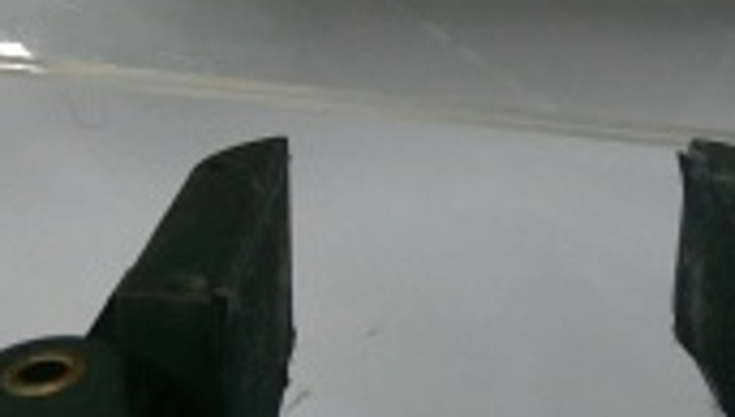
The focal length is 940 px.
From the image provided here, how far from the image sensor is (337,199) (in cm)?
20.6

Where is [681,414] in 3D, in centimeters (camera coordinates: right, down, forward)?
(5.5, 3.6, 16.4)

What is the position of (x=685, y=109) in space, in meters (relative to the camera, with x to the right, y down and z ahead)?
(0.058, -0.018, 0.167)

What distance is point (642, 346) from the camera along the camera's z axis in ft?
0.567

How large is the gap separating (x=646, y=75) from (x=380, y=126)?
0.068 m

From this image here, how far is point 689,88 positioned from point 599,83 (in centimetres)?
1.6

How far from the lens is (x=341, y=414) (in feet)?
0.574

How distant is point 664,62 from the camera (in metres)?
0.172

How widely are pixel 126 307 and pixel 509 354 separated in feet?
0.378

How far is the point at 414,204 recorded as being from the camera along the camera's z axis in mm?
202

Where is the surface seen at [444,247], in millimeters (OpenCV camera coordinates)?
(16, 8, 194)

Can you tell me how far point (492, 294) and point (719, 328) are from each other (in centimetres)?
9.5

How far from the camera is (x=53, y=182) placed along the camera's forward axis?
22.3cm

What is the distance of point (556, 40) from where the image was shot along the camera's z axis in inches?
6.94

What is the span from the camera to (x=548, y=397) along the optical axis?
17.0cm

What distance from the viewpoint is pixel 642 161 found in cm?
19.9

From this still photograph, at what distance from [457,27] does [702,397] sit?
8.2 centimetres

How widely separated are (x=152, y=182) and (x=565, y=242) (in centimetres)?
9.5
